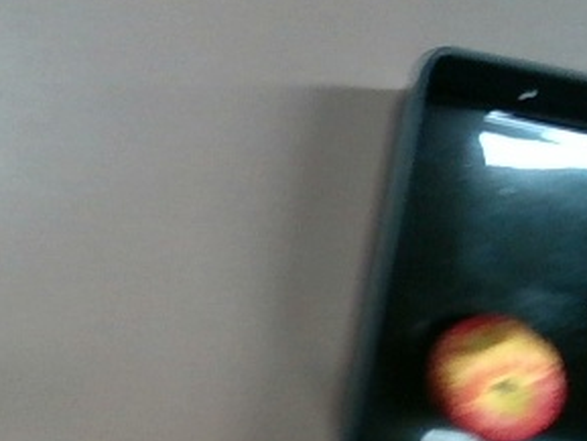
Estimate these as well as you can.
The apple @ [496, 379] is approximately 8 centimetres in width.
